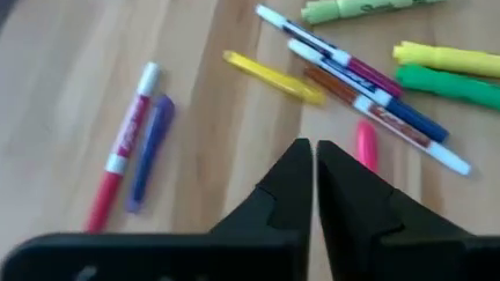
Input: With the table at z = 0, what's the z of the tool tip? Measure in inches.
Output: 6.1
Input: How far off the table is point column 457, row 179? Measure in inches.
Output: 0.0
